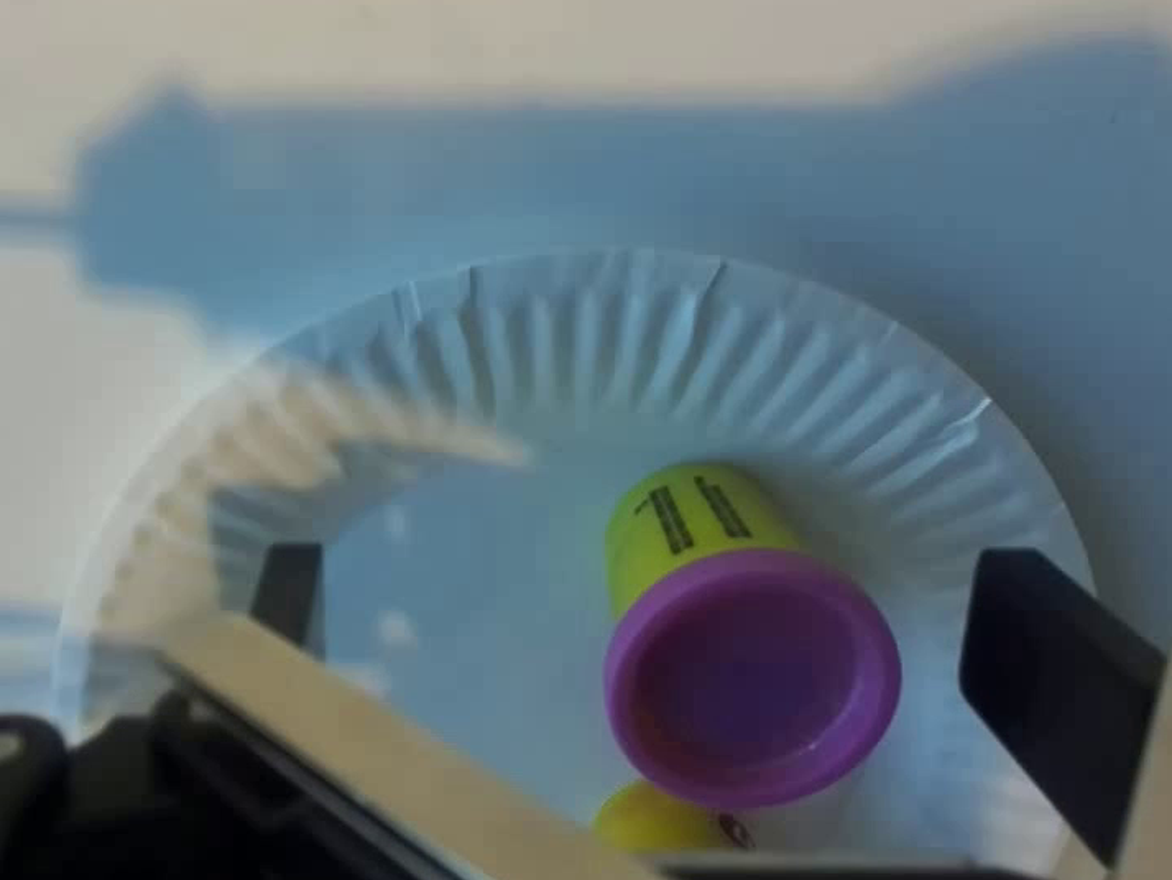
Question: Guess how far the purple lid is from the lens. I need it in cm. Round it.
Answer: 21 cm

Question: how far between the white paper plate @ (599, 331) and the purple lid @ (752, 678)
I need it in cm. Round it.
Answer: 7 cm

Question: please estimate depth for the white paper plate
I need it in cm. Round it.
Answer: 23 cm

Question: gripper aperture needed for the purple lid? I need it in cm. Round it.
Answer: 5 cm

